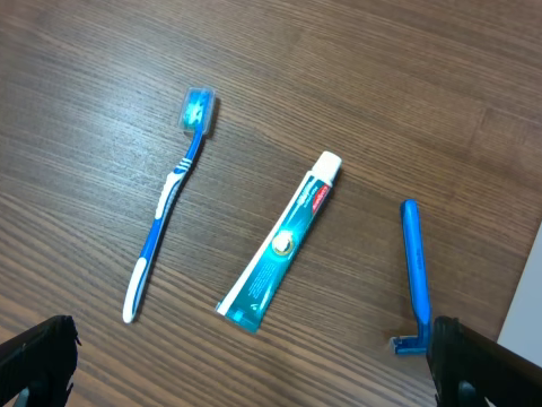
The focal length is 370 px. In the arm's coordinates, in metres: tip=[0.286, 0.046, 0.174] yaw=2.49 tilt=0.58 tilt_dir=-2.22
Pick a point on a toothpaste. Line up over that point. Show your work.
Toothpaste: at (243, 305)
Going straight down, the gripper lands at: (253, 281)
Error right in the picture ≈ -0.007 m
Error up in the picture ≈ -0.018 m
Picture right, in the arm's axes = (cos(yaw), sin(yaw)) = (cos(2.49), sin(2.49)) = (-0.795, 0.606)
Picture up, in the arm's axes = (-sin(yaw), cos(yaw)) = (-0.606, -0.795)
Move = error right × picture right + error up × picture up = -0.007 × (-0.795, 0.606) + (-0.018) × (-0.606, -0.795) = (0.016, 0.010) m
Goal = tip + move = (0.286, 0.046) + (0.016, 0.010) = (0.302, 0.056) m
Distance to move = √(0.016² + 0.010²) = 0.019 m
Lined up before the move (within 0.02 m)? 0.019 < 0.02, so yes
